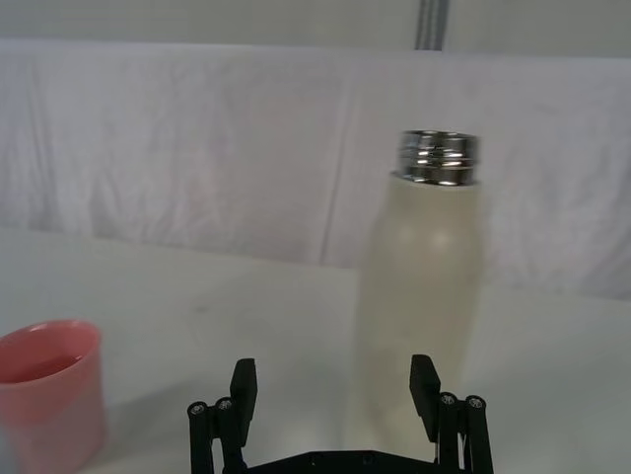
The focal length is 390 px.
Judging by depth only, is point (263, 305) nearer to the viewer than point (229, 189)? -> yes
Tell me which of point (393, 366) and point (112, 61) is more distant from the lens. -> point (112, 61)
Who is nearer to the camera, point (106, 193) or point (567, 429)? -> point (567, 429)
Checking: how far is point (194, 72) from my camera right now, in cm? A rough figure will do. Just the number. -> 59
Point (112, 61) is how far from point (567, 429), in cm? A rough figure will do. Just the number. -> 75
